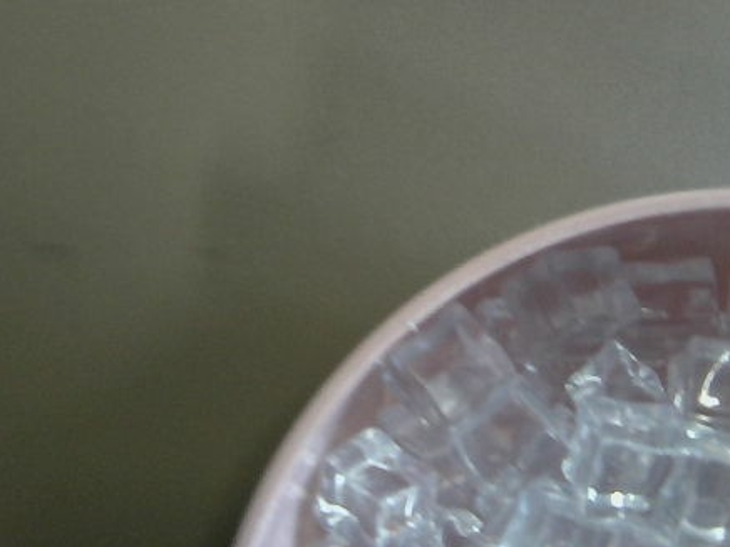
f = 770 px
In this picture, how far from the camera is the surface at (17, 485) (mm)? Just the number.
249

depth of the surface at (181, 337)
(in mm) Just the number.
243

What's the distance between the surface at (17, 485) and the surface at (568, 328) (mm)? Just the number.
176

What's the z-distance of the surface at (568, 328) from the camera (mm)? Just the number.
194

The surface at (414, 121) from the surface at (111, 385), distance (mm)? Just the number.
124

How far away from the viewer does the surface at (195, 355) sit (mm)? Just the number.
243

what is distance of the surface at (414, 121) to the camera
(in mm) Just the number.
234

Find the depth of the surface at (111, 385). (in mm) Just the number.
245

